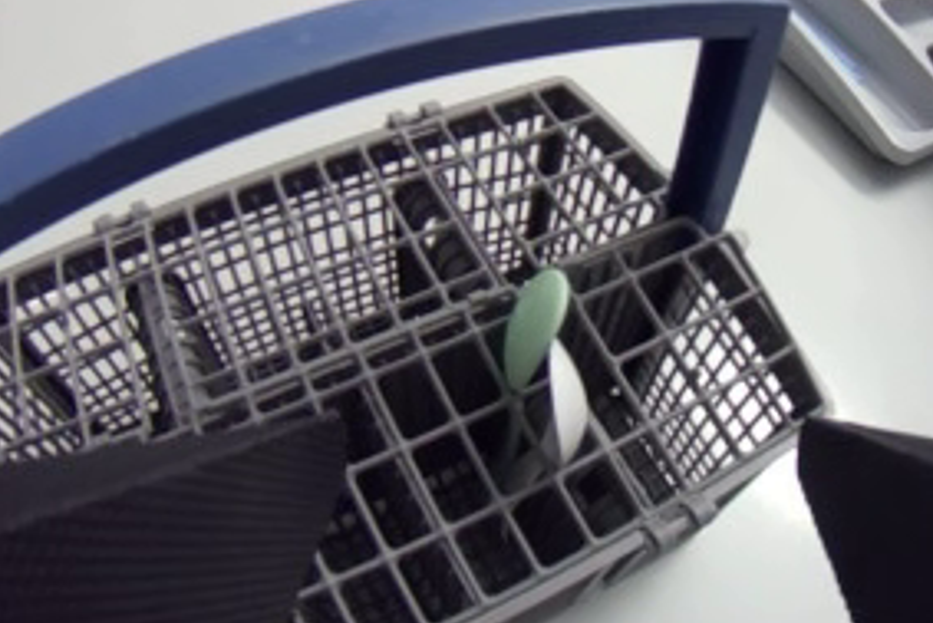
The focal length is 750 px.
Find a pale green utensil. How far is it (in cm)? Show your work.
Position in the image: (548, 291)
Edge pixels: (513, 390), (554, 268)
Size in pixels = √((554 − 513)² + (390 − 268)²) = 129 px
Actual size ≈ 3.0 cm
Distance from the camera = focal length × actual size / size in pixels = 750 × 3.0 / 129 = 17.4 cm
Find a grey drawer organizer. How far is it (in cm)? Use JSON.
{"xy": [453, 548], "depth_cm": 16.0}
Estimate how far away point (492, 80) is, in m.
0.43
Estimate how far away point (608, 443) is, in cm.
18.1
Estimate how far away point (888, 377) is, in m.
0.34
